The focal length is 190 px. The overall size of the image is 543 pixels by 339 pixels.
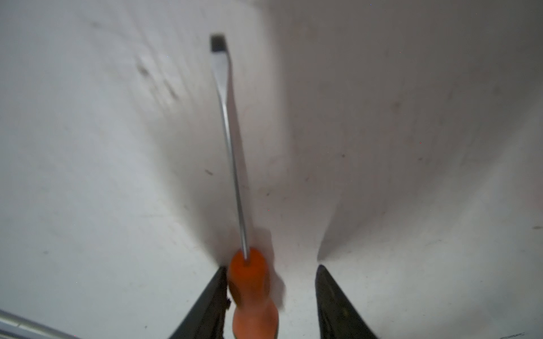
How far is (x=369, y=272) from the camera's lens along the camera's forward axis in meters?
0.12

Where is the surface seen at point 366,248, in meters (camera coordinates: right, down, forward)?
(0.051, 0.039, 0.103)

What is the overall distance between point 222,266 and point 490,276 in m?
0.21

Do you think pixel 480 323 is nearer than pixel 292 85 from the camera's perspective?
No

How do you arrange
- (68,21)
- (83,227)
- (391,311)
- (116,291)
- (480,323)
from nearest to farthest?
1. (68,21)
2. (83,227)
3. (116,291)
4. (391,311)
5. (480,323)

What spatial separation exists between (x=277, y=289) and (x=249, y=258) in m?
0.05

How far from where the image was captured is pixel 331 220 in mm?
85

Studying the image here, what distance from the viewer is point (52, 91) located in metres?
0.04

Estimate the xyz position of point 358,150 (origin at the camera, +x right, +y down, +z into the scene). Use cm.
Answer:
(3.0, -0.6, 6.5)

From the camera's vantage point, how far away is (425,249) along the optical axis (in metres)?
0.11

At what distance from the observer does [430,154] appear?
2.78 inches

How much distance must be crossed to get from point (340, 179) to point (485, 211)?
0.290 ft

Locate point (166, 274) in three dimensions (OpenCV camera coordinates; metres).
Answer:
(-0.050, 0.047, 0.092)

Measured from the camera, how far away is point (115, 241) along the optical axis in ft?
0.24

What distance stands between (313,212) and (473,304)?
0.24m

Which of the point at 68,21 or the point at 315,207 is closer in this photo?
the point at 68,21

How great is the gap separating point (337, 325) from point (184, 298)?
0.279 feet

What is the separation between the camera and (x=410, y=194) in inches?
3.24

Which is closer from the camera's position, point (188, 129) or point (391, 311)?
point (188, 129)

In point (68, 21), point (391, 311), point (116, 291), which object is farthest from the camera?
point (391, 311)

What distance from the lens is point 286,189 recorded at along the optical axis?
7.1 cm

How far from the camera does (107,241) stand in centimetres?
7.3
